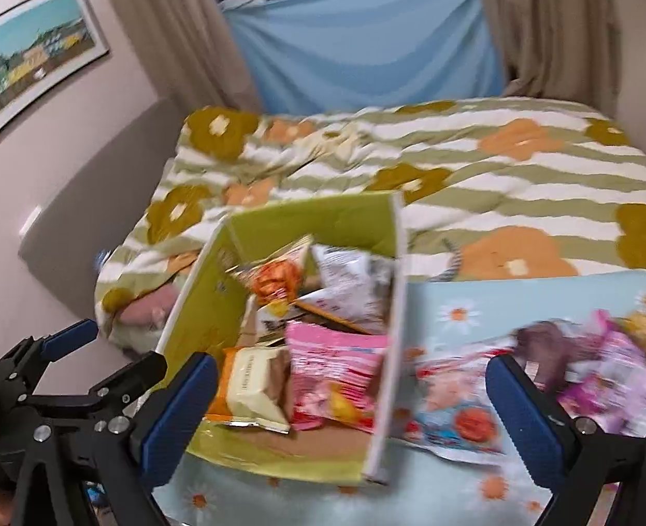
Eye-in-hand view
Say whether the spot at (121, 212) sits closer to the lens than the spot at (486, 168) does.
no
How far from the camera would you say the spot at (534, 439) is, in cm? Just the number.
6.5
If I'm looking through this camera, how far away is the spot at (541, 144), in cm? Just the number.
74.4
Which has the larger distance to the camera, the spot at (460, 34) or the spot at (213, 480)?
spot at (460, 34)
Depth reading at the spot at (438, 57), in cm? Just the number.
116.8
